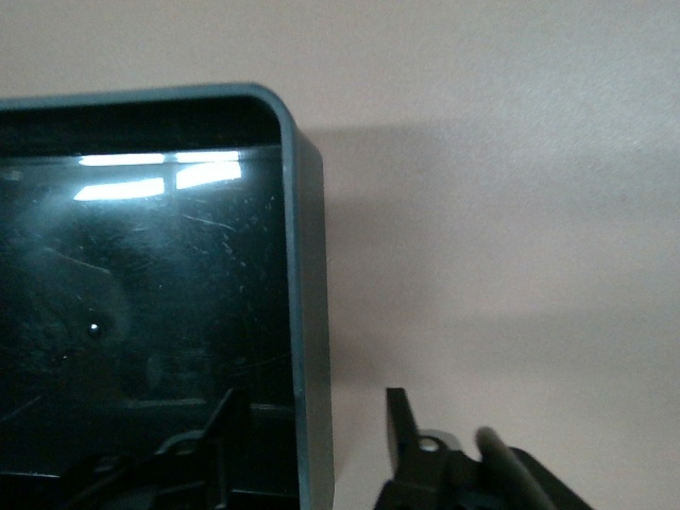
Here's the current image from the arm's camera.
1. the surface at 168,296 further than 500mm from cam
no
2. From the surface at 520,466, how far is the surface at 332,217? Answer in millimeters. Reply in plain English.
Measured in 3D, the distance from the surface at 520,466 to the surface at 332,217 is 157mm.
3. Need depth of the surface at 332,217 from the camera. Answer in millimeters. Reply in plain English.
In this image, the depth of the surface at 332,217 is roughly 230mm.
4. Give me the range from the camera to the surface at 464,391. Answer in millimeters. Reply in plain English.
The surface at 464,391 is at a depth of 239mm.
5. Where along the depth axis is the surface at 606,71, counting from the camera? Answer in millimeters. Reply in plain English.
Along the camera's viewing axis, the surface at 606,71 is 198mm out.
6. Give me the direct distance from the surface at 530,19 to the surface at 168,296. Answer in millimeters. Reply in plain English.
The surface at 168,296 lies at a distance from the surface at 530,19 of about 247mm.
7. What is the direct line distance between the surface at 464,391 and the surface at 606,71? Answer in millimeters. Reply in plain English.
A string stretched from the surface at 464,391 to the surface at 606,71 would measure 183mm.
